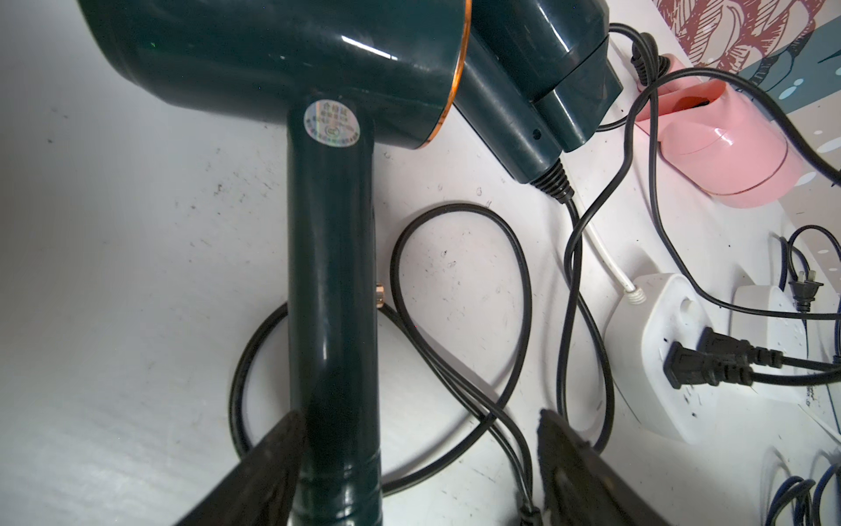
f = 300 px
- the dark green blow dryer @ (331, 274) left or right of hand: Left
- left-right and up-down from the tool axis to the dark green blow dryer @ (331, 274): 0.030 meters to the left; 0.037 meters up
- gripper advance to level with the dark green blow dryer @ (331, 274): 0.027 meters
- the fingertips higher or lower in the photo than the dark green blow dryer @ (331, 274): Lower
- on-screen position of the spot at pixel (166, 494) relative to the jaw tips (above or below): Below
